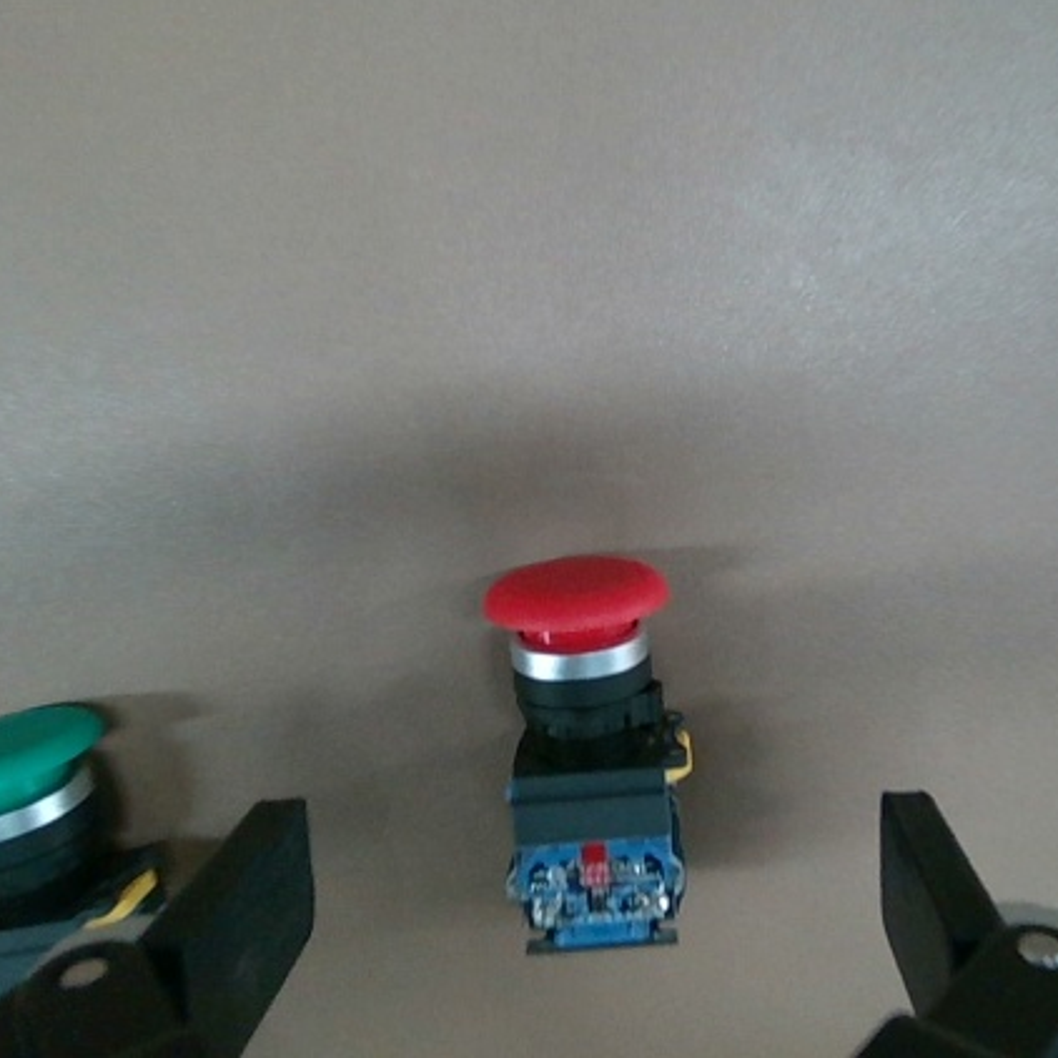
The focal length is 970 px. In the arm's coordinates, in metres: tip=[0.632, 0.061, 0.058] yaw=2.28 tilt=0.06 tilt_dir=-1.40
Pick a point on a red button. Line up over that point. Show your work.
Red button: pixel (572, 605)
Going straight down, the gripper lands at: (614, 735)
Gap right in the picture ≈ -0.008 m
Gap up in the picture ≈ 0.028 m
Picture right, in the arm's axes = (cos(yaw), sin(yaw)) = (cos(2.28), sin(2.28)) = (-0.651, 0.759)
Picture up, in the arm's axes = (-sin(yaw), cos(yaw)) = (-0.759, -0.651)
Move = gap right × picture right + gap up × picture up = -0.008 × (-0.651, 0.759) + 0.028 × (-0.759, -0.651) = (-0.016, -0.024) m
Goal = tip + move = (0.632, 0.061) + (-0.016, -0.024) = (0.616, 0.037) m
Length of the move = √((-0.016)² + (-0.024)²) = 0.029 m
Already lined up (within 0.02 m)? 0.029 ≥ 0.02, so no
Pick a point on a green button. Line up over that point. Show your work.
Green button: pixel (16, 758)
Going straight down, the gripper lands at: (614, 735)
Gap right in the picture ≈ -0.127 m
Gap up in the picture ≈ -0.005 m
Picture right, in the arm's axes = (cos(yaw), sin(yaw)) = (cos(2.28), sin(2.28)) = (-0.651, 0.759)
Picture up, in the arm's axes = (-sin(yaw), cos(yaw)) = (-0.759, -0.651)
Move = gap right × picture right + gap up × picture up = -0.127 × (-0.651, 0.759) + (-0.005) × (-0.759, -0.651) = (0.086, -0.093) m
Goal = tip + move = (0.632, 0.061) + (0.086, -0.093) = (0.718, -0.032) m
Length of the move = √(0.086² + (-0.093)²) = 0.127 m
Already lined up (within 0.02 m)? 0.127 ≥ 0.02, so no
